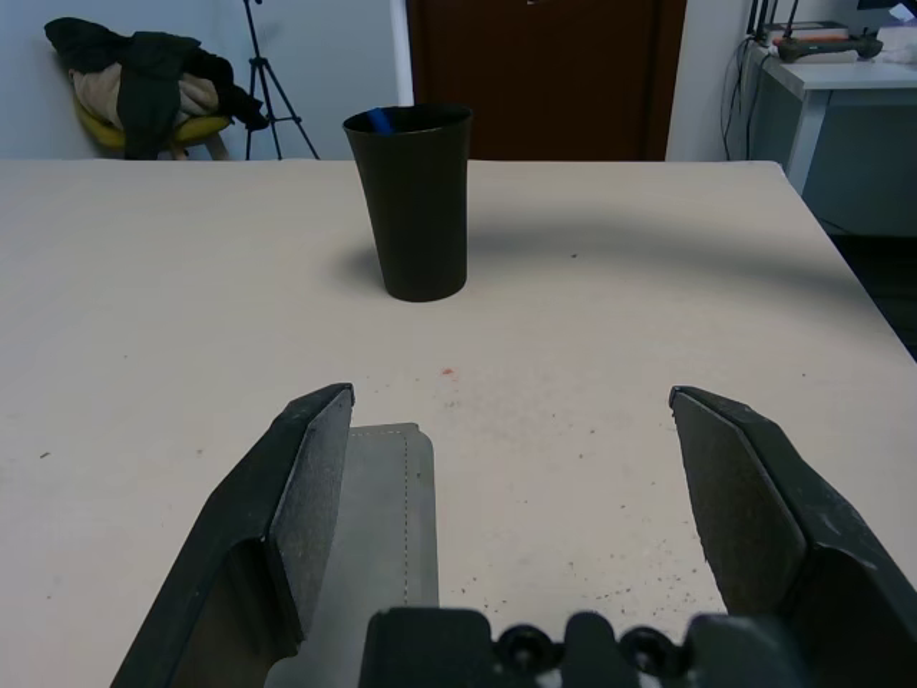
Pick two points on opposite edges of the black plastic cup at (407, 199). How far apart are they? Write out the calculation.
True span ≈ 13.1 cm
Edge pixels: (407, 108), (407, 300)
Span in pixels = 300 - 108 = 192 px
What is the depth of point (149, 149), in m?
1.368
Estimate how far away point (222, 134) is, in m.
2.081
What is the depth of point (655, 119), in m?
1.964
